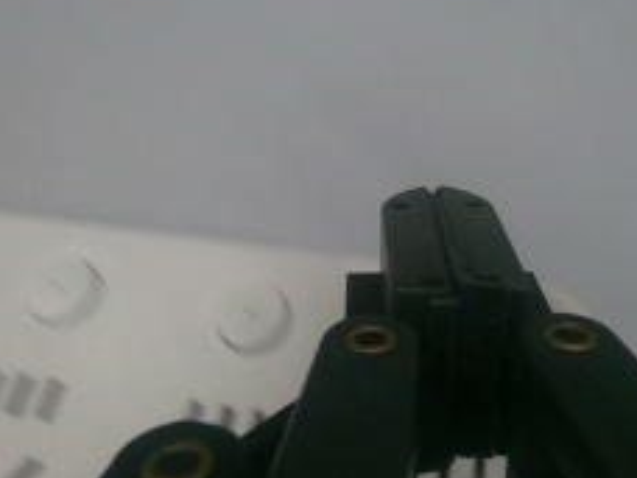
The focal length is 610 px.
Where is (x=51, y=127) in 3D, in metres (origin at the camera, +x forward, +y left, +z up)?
(0.206, 0.088, 0.037)

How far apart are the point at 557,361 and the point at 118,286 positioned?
0.102m

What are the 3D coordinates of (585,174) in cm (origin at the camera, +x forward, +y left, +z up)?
(17.9, -8.2, 2.0)

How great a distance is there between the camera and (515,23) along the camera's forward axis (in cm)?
21.2

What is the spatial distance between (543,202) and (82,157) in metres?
0.145

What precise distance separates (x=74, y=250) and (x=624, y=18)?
7.82 inches

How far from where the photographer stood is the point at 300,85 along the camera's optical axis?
0.676 feet

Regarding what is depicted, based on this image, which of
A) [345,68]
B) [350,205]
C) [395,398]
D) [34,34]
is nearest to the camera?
[395,398]

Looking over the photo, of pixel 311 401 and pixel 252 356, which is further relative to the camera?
pixel 252 356

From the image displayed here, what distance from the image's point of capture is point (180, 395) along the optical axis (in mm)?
126

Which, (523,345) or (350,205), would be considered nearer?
(523,345)

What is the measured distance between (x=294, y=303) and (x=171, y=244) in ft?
0.108

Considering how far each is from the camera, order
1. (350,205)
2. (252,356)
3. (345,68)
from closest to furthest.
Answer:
1. (252,356)
2. (350,205)
3. (345,68)

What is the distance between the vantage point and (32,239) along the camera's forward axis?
147 mm

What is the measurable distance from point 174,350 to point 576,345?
87mm

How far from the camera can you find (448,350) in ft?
0.244

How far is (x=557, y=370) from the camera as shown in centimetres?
6.3

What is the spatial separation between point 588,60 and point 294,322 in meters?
0.145

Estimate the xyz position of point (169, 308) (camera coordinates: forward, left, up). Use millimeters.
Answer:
(135, 32, -15)

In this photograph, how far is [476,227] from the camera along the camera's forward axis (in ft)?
0.281

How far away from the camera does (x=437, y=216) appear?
0.091 metres

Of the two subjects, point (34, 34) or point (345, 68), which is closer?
point (345, 68)

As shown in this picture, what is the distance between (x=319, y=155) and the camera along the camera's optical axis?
191 millimetres
